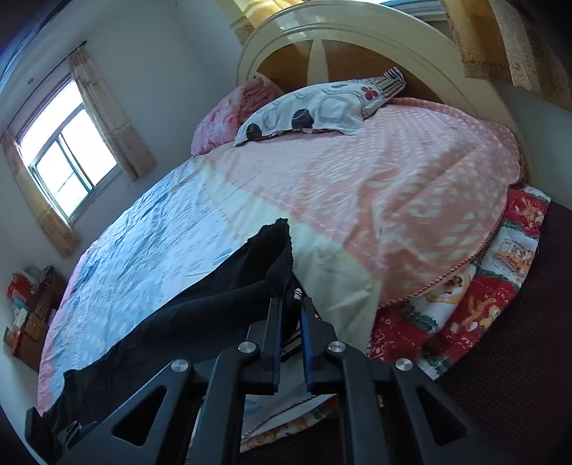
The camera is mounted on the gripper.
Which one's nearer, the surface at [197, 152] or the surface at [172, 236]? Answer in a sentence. The surface at [172, 236] is closer to the camera.
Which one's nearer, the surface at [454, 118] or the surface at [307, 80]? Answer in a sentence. The surface at [454, 118] is closer to the camera.
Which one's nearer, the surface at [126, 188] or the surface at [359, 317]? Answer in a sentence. The surface at [359, 317] is closer to the camera.
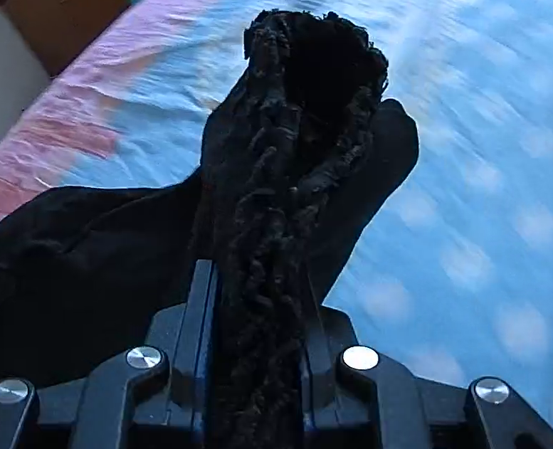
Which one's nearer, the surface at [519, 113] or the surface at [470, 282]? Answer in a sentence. The surface at [470, 282] is closer to the camera.
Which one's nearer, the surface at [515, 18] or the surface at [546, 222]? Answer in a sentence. The surface at [546, 222] is closer to the camera.
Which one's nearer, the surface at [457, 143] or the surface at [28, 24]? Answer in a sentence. The surface at [457, 143] is closer to the camera.
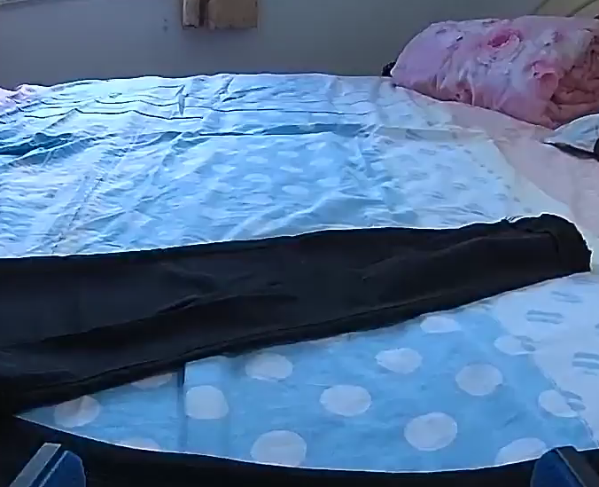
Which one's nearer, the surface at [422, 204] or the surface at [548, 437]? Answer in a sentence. The surface at [548, 437] is closer to the camera.
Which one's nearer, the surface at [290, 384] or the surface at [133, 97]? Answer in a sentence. The surface at [290, 384] is closer to the camera.
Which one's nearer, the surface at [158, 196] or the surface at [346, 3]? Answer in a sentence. The surface at [158, 196] is closer to the camera.
